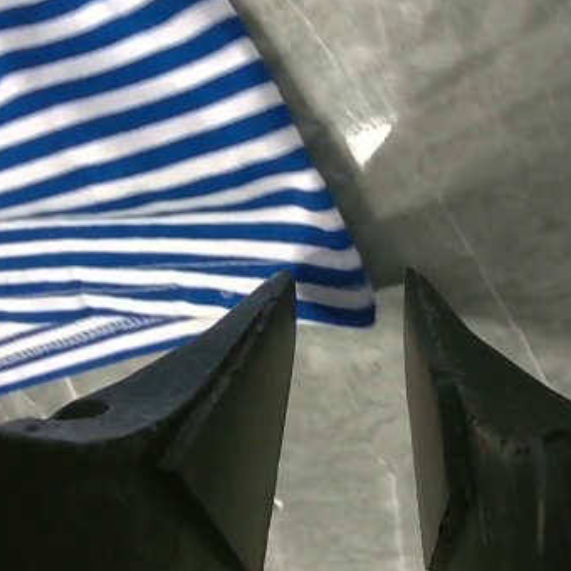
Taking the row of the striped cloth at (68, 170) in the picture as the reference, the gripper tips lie below it.
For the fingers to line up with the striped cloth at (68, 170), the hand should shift 6.5 cm left.
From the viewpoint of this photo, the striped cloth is 15.3 cm away.
